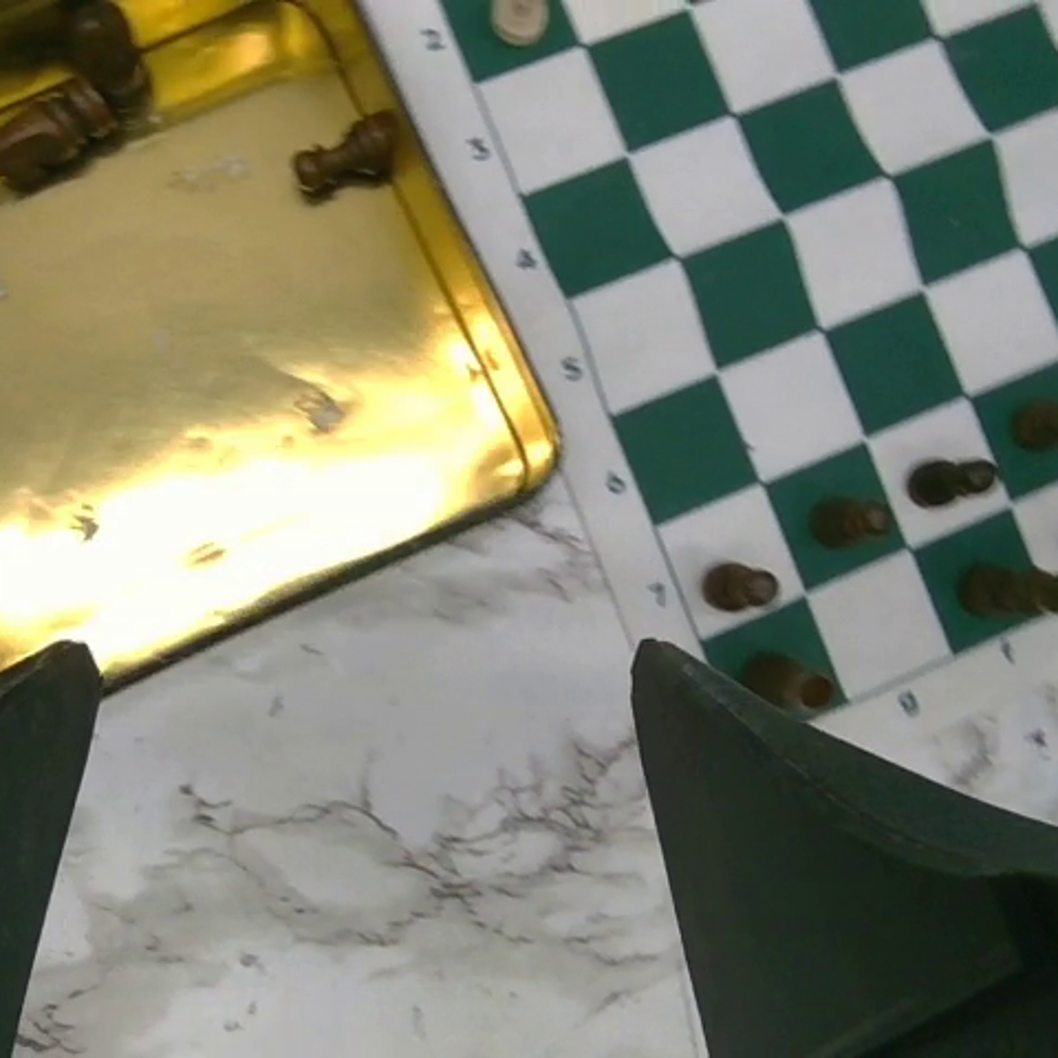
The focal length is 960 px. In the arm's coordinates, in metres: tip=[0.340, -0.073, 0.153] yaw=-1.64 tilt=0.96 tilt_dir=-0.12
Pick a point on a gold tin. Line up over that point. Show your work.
Gold tin: pixel (155, 386)
Spot straight below the gripper: (346, 641)
Gap right in the image ≈ -0.056 m
Gap up in the image ≈ 0.075 m
Image right, in the arm's axes = (cos(yaw), sin(yaw)) = (cos(-1.64), sin(-1.64)) = (-0.069, -0.998)
Image up, in the arm's axes = (-sin(yaw), cos(yaw)) = (0.998, -0.069)
Move = gap right × image right + gap up × image up = -0.056 × (-0.069, -0.998) + 0.075 × (0.998, -0.069) = (0.079, 0.051) m
Goal = tip + move = (0.340, -0.073) + (0.079, 0.051) = (0.419, -0.022) m
Distance to move = √(0.079² + 0.051²) = 0.094 m
Lined up before the move (within 0.02 m)? 0.094 ≥ 0.02, so no
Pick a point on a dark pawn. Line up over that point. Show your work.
Dark pawn: pixel (940, 483)
Spot straight below the gripper: (346, 641)
Gap right in the image ≈ 0.180 m
Gap up in the image ≈ 0.048 m
Image right, in the arm's axes = (cos(yaw), sin(yaw)) = (cos(-1.64), sin(-1.64)) = (-0.069, -0.998)
Image up, in the arm's axes = (-sin(yaw), cos(yaw)) = (0.998, -0.069)
Move = gap right × image right + gap up × image up = 0.180 × (-0.069, -0.998) + 0.048 × (0.998, -0.069) = (0.035, -0.183) m
Goal = tip + move = (0.340, -0.073) + (0.035, -0.183) = (0.375, -0.256) m
Distance to move = √(0.035² + (-0.183)²) = 0.186 m
Lined up before the move (within 0.02 m)? 0.186 ≥ 0.02, so no
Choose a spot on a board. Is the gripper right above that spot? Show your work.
Board: pixel (856, 221)
Spot straight below the gripper: (346, 641)
Gap right in the image ≈ 0.160 m
Gap up in the image ≈ 0.131 m
Image right, in the arm's axes = (cos(yaw), sin(yaw)) = (cos(-1.64), sin(-1.64)) = (-0.069, -0.998)
Image up, in the arm's axes = (-sin(yaw), cos(yaw)) = (0.998, -0.069)
Move = gap right × image right + gap up × image up = 0.160 × (-0.069, -0.998) + 0.131 × (0.998, -0.069) = (0.120, -0.169) m
Goal = tip + move = (0.340, -0.073) + (0.120, -0.169) = (0.460, -0.242) m
Distance to move = √(0.120² + (-0.169)²) = 0.207 m
Lined up (within 0.02 m)? 0.207 ≥ 0.02, so no
